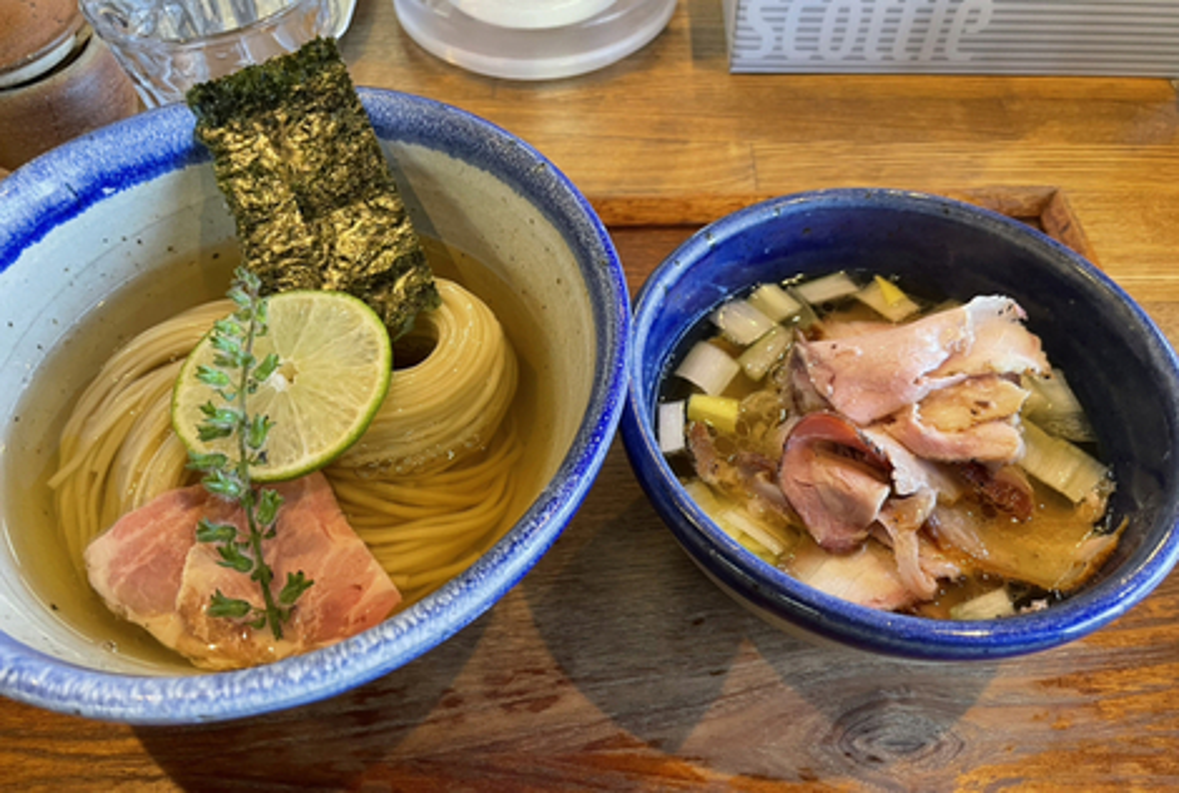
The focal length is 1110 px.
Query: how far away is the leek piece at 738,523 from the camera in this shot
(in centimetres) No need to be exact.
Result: About 31 centimetres from the camera.
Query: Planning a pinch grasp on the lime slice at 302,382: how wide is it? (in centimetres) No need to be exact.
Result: I'd say 6 centimetres.
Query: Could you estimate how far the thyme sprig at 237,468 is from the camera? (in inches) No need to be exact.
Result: I'd estimate 11 inches.
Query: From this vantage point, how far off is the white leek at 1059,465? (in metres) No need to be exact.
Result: Maybe 0.32 metres.
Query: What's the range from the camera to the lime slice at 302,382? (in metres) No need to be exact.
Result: The camera is 0.29 metres from the lime slice at 302,382.
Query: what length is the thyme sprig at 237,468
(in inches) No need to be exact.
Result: It's 3 inches long.
